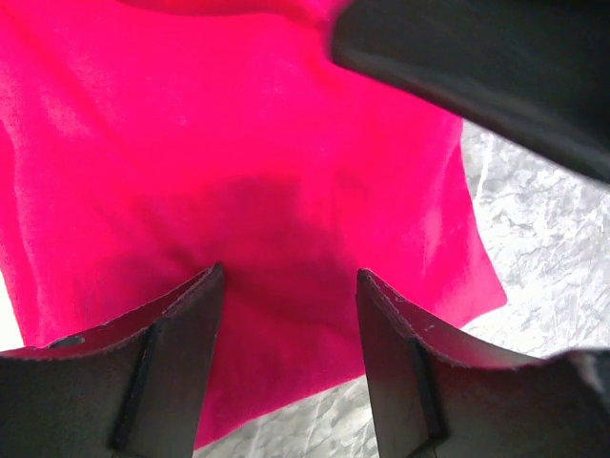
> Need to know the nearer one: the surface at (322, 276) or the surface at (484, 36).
the surface at (484, 36)
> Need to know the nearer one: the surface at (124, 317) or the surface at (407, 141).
the surface at (124, 317)
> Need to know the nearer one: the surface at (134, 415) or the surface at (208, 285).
the surface at (134, 415)
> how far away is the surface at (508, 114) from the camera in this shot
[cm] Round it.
6 cm
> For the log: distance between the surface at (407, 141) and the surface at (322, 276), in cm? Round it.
8 cm
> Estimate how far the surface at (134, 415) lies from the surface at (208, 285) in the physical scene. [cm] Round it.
6 cm
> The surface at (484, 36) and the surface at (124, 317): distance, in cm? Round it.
10 cm
